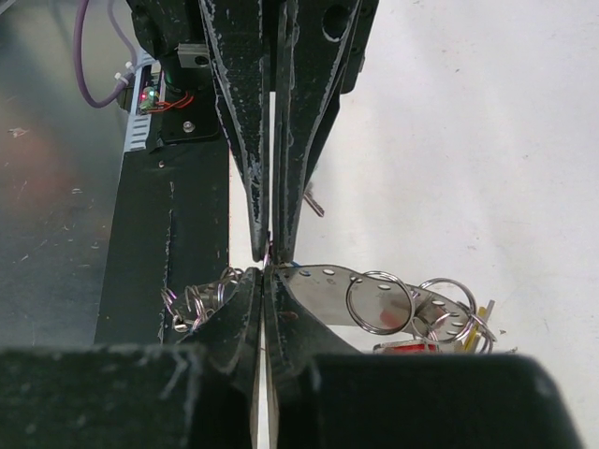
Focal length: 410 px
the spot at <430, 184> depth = 41.7 centimeters
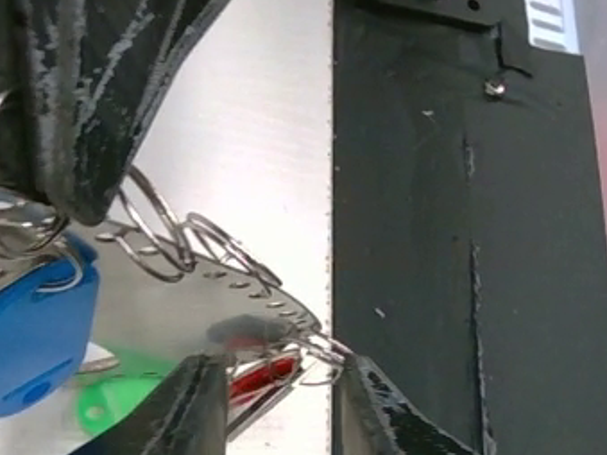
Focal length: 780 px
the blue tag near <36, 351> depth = 12.4 centimeters
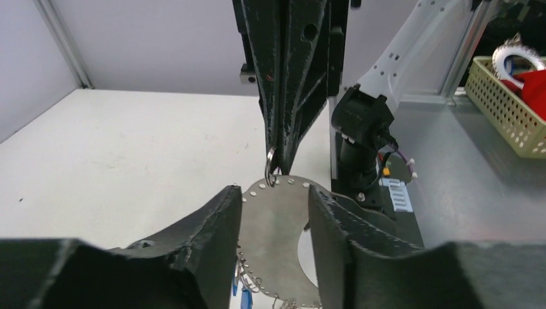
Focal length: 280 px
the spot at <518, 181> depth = 48.3 centimeters
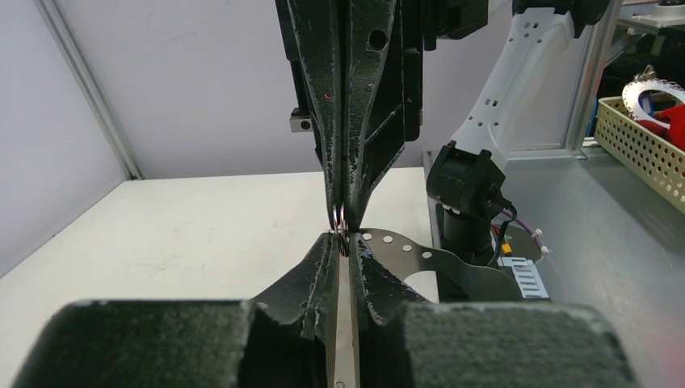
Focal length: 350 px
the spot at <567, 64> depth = 61.2 centimeters
